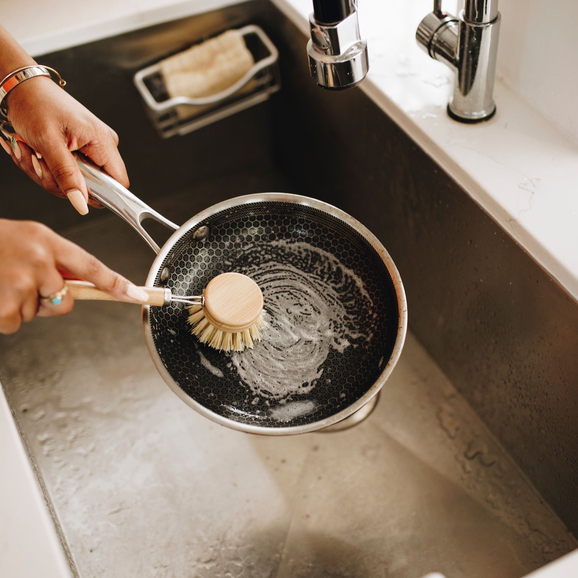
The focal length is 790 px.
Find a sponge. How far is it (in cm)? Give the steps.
Position in the image: (207, 66)
Opposite edges: (165, 84), (247, 50)
Apparent size = √((247 − 165)² + (84 − 50)²) = 89 px
Actual size ≈ 9.9 cm
Depth = focal length × actual size ÷ apparent size = 790 × 9.9 ÷ 89 = 87.9 cm
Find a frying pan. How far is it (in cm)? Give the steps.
Position in the image: (297, 295)
Opposite edges: (77, 161), (385, 379)
Apparent size = √((385 − 77)² + (379 − 161)²) = 377 px
Actual size ≈ 31.3 cm
Depth = focal length × actual size ÷ apparent size = 790 × 31.3 ÷ 377 = 65.6 cm
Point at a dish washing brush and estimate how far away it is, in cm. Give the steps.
Position in the image: (207, 309)
Opposite edges: (67, 285), (266, 323)
Apparent size = √((266 − 67)² + (323 − 285)²) = 203 px
Actual size ≈ 16.2 cm
Depth = focal length × actual size ÷ apparent size = 790 × 16.2 ÷ 203 = 63.0 cm
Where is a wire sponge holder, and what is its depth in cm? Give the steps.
Position in the image: (218, 101)
Opposite edges: (149, 115), (277, 64)
Apparent size = √((277 − 149)² + (115 − 64)²) = 138 px
Actual size ≈ 15.8 cm
Depth = focal length × actual size ÷ apparent size = 790 × 15.8 ÷ 138 = 90.4 cm
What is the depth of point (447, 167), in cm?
69.0
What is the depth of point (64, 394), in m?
0.851
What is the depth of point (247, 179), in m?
1.056
